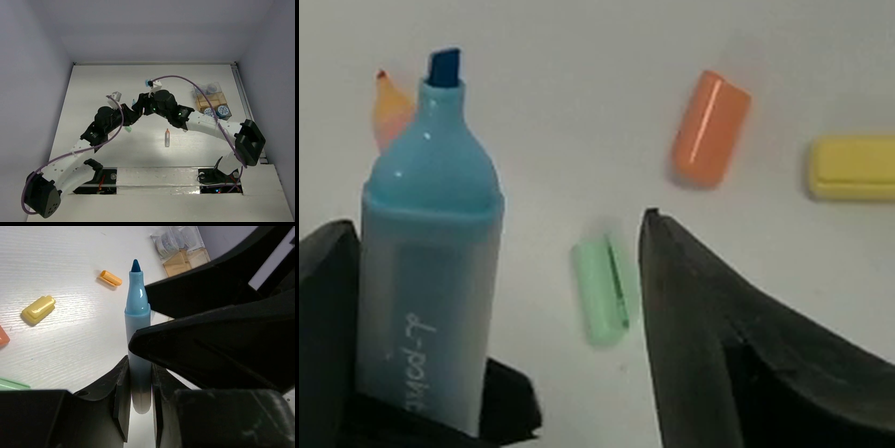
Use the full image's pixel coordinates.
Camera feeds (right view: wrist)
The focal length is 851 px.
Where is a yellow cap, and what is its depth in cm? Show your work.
Position in the image: (872, 165)
Edges: (873, 136), (873, 202)
Span in pixels = 202 - 136 = 66 px
Real span ≈ 2.4 cm
Distance from the camera = focal length · real span / span in pixels = 851 · 2.4 / 66 = 30.9 cm
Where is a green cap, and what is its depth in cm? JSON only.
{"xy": [600, 288], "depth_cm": 33.4}
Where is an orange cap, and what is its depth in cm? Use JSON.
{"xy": [711, 129], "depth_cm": 32.8}
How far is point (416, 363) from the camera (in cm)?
14.5
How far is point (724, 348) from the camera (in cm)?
8.9
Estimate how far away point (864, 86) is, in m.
0.321
